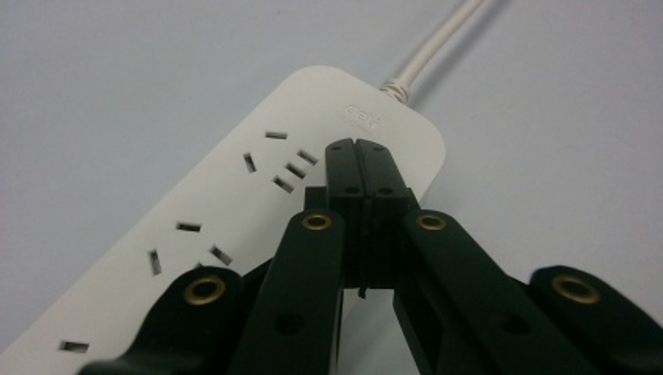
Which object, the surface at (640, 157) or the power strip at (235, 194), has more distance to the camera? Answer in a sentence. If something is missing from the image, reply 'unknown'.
I think the surface at (640, 157).

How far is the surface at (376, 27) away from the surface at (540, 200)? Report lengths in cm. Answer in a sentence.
The distance is about 12.5 cm.

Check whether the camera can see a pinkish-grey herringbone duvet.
no

